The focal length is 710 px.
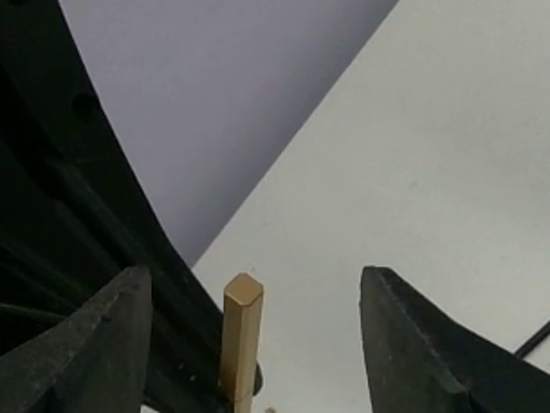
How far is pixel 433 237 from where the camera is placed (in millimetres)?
553

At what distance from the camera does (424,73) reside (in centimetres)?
64.1

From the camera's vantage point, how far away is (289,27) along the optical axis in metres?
0.73

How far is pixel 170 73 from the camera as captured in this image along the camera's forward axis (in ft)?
2.28

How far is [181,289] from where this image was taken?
170 millimetres

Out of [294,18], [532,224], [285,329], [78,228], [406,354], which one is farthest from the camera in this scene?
[294,18]

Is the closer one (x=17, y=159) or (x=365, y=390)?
(x=17, y=159)

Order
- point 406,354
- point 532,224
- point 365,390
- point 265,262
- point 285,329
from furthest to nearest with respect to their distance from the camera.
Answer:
point 265,262 → point 285,329 → point 365,390 → point 532,224 → point 406,354

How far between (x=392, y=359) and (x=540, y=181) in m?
0.43

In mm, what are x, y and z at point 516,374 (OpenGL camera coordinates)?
(30, -21, -89)

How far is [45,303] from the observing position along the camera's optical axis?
18.0 cm

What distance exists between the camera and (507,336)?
1.559ft

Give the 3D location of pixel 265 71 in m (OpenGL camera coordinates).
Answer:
(-0.010, 0.142, -0.740)

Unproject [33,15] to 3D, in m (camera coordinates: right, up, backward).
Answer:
(-0.056, 0.044, -0.162)

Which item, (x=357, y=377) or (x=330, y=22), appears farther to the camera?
(x=330, y=22)

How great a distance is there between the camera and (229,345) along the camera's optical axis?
158mm

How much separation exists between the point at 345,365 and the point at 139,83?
13.12 inches

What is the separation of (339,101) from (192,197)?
19.2 centimetres

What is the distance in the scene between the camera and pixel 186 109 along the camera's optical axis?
721 millimetres

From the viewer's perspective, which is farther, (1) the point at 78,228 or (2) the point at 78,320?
(1) the point at 78,228

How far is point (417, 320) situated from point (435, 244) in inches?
17.72

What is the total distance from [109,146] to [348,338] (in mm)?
421

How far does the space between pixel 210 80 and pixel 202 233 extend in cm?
17.8
